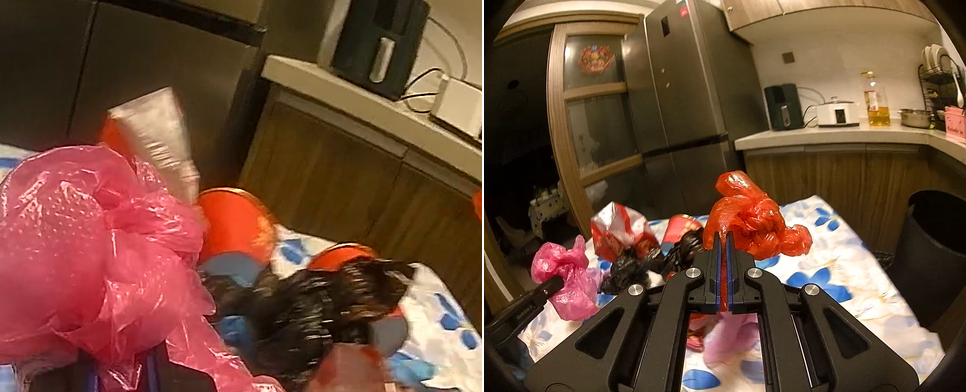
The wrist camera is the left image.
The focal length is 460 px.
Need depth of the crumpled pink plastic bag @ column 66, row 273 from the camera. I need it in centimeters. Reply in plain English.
Relative to the camera, the crumpled pink plastic bag @ column 66, row 273 sits at a depth of 9.2 centimeters.
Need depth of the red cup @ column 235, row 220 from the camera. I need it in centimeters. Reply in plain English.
Relative to the camera, the red cup @ column 235, row 220 sits at a depth of 35.3 centimeters.
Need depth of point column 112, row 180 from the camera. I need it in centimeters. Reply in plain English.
Relative to the camera, point column 112, row 180 sits at a depth of 11.4 centimeters.
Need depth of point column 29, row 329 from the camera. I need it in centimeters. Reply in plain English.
Relative to the camera, point column 29, row 329 sits at a depth of 8.9 centimeters.
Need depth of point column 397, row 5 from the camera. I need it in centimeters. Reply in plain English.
Relative to the camera, point column 397, row 5 sits at a depth of 112.1 centimeters.
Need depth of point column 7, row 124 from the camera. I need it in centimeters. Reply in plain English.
Relative to the camera, point column 7, row 124 sits at a depth of 107.2 centimeters.
